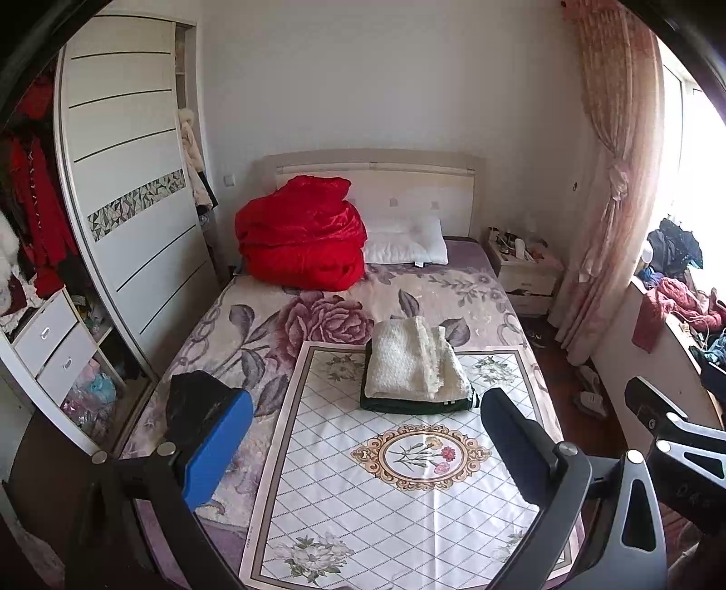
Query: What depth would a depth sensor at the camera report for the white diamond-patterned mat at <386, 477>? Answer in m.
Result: 0.545 m
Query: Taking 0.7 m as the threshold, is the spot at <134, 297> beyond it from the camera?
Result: Yes
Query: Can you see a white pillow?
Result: Yes
